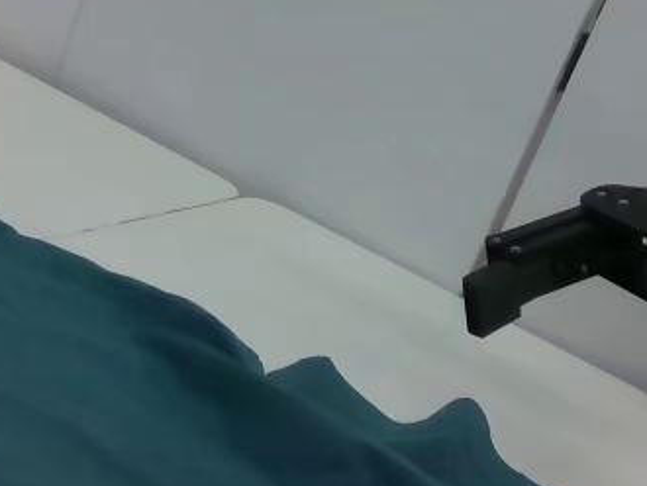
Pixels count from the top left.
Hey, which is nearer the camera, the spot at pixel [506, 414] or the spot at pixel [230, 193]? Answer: The spot at pixel [506, 414].
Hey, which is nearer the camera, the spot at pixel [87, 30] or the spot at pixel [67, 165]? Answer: The spot at pixel [67, 165].
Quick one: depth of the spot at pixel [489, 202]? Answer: 34.3 inches.
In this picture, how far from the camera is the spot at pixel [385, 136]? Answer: 35.3 inches.
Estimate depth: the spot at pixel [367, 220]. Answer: 35.8 inches.
